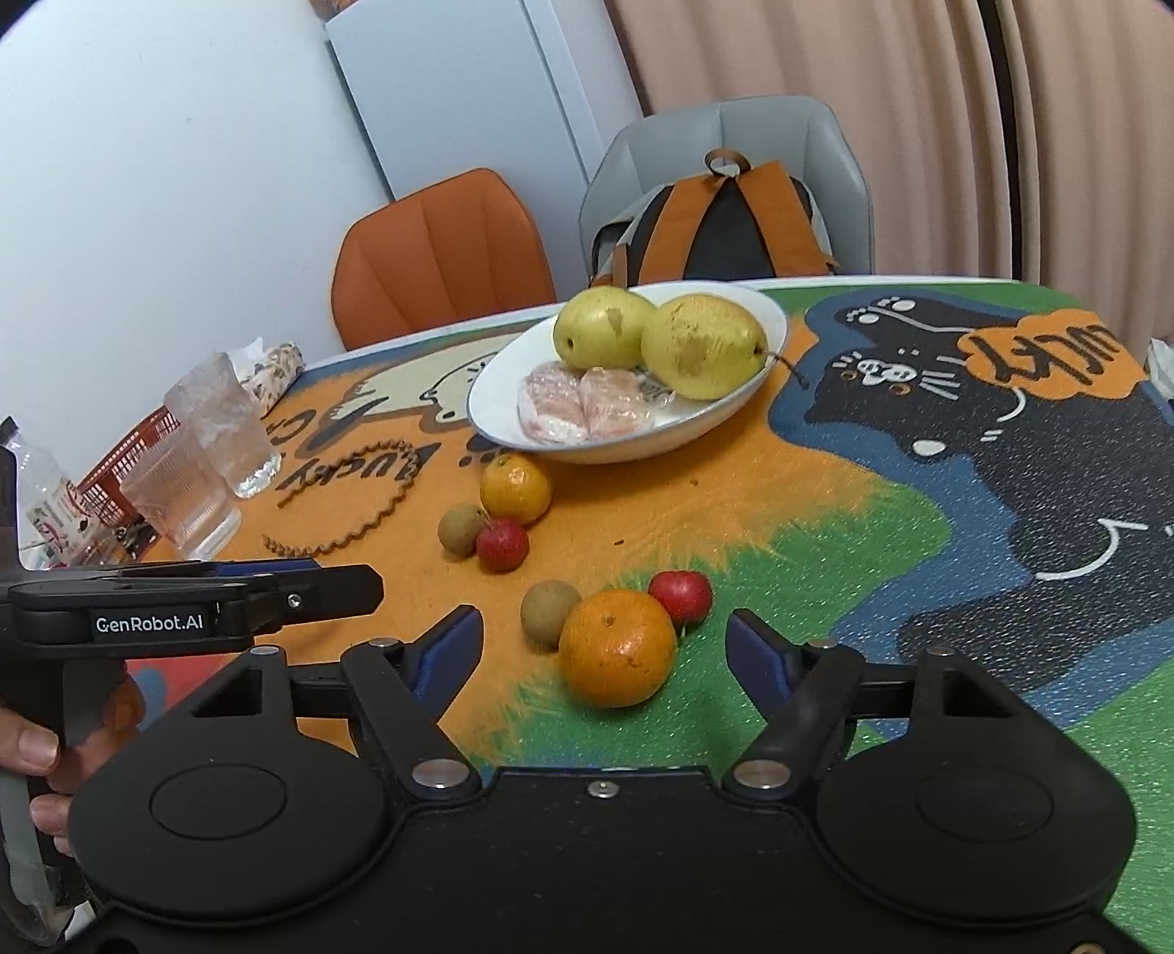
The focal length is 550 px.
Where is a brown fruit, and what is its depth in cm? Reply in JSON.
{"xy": [548, 601], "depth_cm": 22.0}
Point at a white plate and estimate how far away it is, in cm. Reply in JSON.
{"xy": [682, 422], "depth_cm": 25.5}
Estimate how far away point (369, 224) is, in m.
1.06
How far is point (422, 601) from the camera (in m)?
0.27
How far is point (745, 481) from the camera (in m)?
0.27
